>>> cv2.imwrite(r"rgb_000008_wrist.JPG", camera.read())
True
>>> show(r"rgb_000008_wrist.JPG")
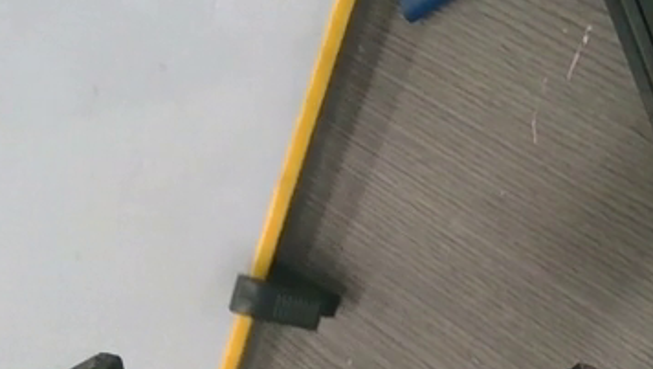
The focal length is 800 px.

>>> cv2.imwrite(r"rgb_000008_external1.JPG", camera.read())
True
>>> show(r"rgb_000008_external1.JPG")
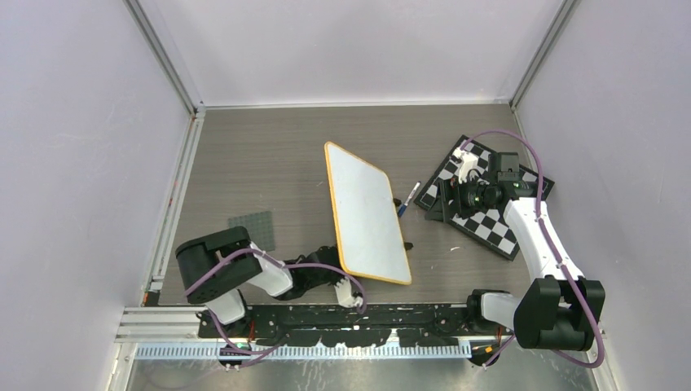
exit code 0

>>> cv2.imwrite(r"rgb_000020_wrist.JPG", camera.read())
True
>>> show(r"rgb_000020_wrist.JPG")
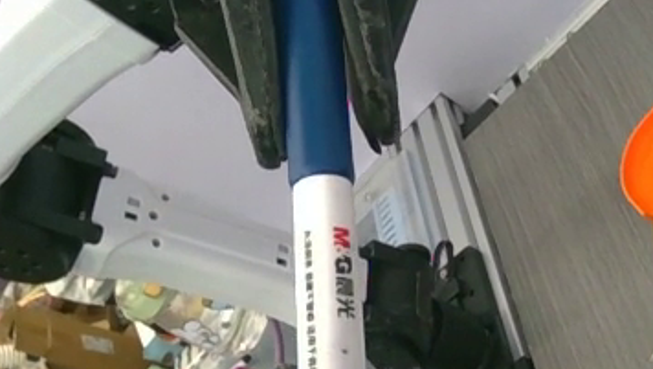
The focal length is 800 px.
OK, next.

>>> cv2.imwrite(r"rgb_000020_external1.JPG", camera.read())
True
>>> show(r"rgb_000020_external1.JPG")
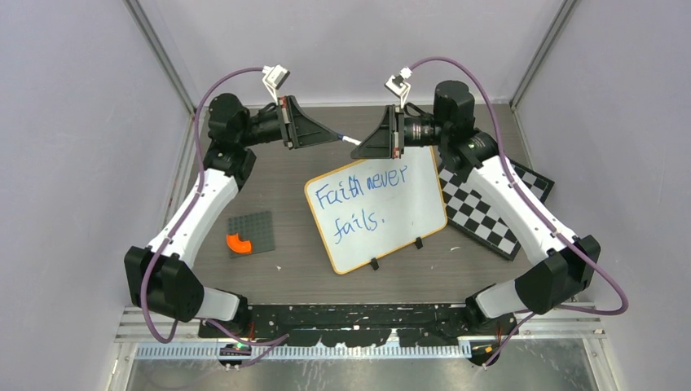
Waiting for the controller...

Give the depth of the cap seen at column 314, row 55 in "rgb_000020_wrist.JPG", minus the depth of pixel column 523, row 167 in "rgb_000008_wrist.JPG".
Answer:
-115mm
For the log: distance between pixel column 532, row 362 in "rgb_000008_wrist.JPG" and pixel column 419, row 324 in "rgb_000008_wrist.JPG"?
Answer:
42mm
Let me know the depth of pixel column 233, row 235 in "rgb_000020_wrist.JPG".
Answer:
535mm
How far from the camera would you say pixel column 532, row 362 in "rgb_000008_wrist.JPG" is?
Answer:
256mm
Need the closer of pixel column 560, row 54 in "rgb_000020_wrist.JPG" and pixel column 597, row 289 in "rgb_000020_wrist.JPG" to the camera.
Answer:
Pixel column 597, row 289 in "rgb_000020_wrist.JPG"
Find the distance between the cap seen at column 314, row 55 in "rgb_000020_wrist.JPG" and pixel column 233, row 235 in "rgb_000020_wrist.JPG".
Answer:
402mm
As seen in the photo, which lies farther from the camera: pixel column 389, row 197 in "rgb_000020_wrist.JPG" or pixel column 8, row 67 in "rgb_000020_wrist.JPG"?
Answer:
Pixel column 389, row 197 in "rgb_000020_wrist.JPG"
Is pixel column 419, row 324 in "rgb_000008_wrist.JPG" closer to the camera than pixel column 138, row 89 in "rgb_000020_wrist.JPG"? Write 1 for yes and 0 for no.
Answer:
1
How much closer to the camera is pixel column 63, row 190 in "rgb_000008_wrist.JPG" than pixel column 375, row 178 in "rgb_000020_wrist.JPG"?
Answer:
670mm
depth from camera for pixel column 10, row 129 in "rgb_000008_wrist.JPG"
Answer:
230mm
